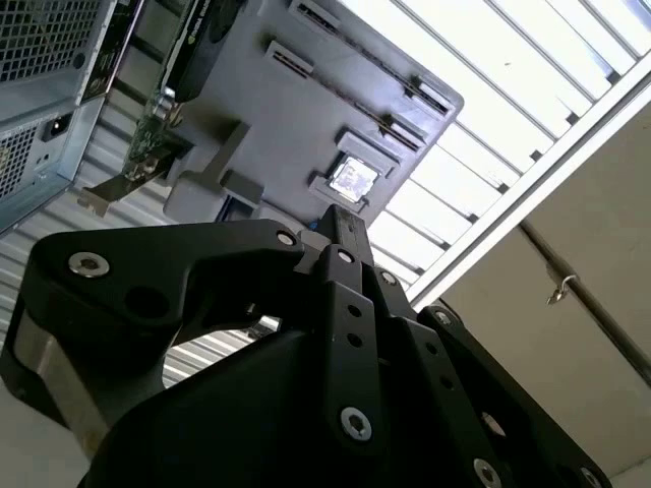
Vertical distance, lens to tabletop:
34.4 centimetres
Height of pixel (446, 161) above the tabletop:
0.0 centimetres
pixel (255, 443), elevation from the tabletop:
30.9 centimetres
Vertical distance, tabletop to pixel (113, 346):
29.6 centimetres
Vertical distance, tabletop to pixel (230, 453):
31.1 centimetres
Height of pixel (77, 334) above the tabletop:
29.4 centimetres
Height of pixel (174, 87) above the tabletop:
6.9 centimetres
